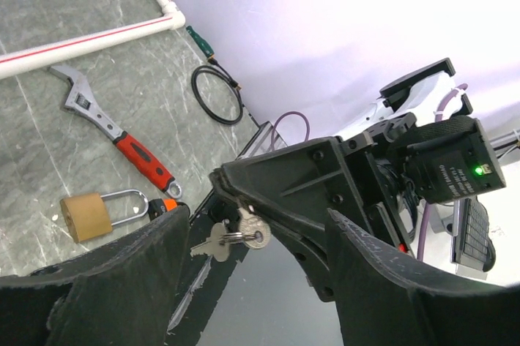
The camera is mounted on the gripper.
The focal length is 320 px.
Input: For alignment with the brass padlock at (x=87, y=215), what lateral step should the arm take? No need to be exact. Tell me briefly.
Output: Something like 0.22 m left.
Input: How far off are the gripper fingertips from the red-handled adjustable wrench at (x=116, y=140)? No need to be exact. Tell me briefly.
Output: 0.39 m from the fingertips.
Input: In the direction the fingers point, how far is the brass padlock at (x=87, y=215) ahead of the jaws? No need to be exact. Tell me briefly.
Output: Roughly 0.13 m.
